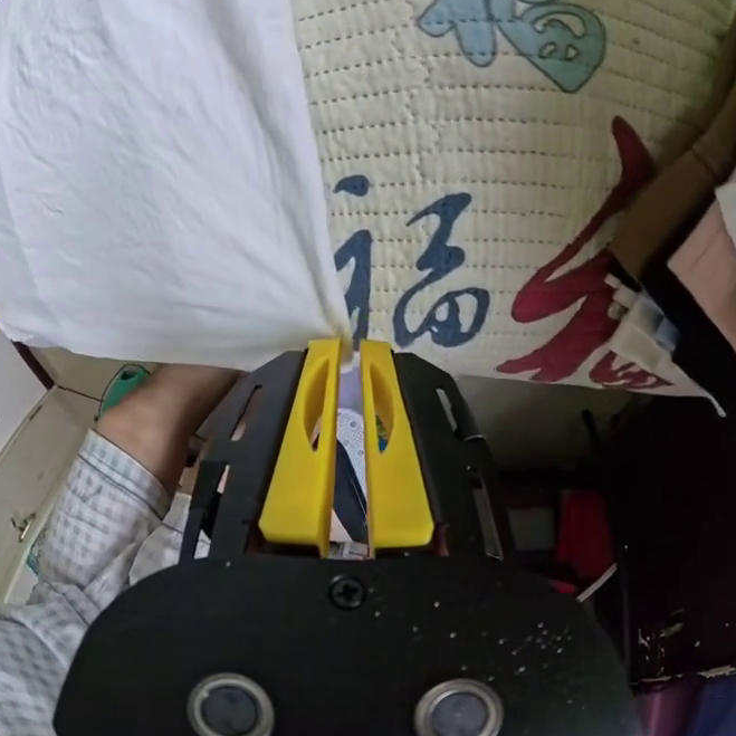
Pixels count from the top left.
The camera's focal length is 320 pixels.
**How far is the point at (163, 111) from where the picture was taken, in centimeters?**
14.4

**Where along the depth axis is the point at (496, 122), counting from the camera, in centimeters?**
14.1

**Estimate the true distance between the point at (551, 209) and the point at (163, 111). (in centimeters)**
27.0

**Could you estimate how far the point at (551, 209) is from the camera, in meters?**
0.168

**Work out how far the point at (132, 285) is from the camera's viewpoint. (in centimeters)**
25.2

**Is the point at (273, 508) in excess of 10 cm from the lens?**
No

